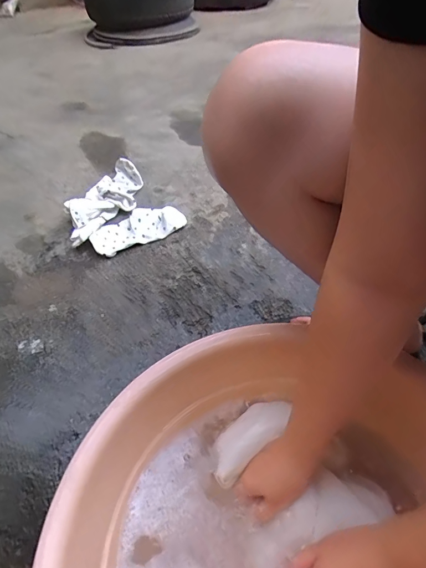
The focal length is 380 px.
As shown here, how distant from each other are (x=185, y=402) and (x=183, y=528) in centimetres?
13.1

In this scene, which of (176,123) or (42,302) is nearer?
(42,302)

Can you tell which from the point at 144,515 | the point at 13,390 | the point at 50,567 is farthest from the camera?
the point at 13,390

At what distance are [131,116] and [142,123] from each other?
6.0 cm

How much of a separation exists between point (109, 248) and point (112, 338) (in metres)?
0.198

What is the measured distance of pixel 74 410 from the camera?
1.816ft

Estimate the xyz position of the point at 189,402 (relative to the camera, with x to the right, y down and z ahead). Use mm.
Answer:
(-30, 148, 476)

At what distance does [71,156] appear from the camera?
1.051m

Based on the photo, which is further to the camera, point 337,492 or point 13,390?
point 13,390

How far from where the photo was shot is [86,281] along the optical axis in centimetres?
70.7

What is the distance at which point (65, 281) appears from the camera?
70.9 centimetres

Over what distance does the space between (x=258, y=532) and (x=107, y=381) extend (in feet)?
0.962

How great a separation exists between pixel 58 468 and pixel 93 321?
23.2cm

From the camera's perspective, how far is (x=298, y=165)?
0.305 meters

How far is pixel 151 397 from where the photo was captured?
1.421ft

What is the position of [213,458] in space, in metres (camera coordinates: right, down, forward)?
(0.000, 0.210, 0.459)

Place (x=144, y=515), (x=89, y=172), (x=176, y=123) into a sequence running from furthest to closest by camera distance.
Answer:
(x=176, y=123) > (x=89, y=172) > (x=144, y=515)

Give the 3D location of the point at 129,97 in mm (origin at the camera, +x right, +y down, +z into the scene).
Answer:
(-283, -631, 1245)

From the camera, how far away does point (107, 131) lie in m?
1.088

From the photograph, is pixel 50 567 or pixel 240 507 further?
pixel 240 507

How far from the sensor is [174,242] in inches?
30.17

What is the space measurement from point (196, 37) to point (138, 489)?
1.825 m

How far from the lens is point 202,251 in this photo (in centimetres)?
74.9
